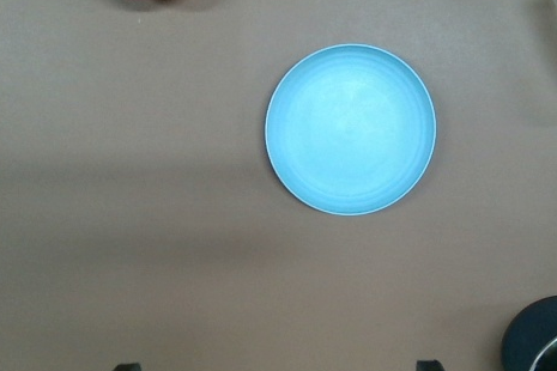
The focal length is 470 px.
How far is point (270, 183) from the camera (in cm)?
57.4
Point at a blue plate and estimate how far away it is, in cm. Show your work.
Position in the image: (350, 129)
Endpoints: (265, 129), (435, 129)
Size in the image = 435 - 265 = 170 px
Actual size ≈ 20.3 cm
Depth = focal length * actual size / size in the image = 470 * 20.3 / 170 = 56.1 cm
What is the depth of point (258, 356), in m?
0.619
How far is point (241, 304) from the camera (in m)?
0.605
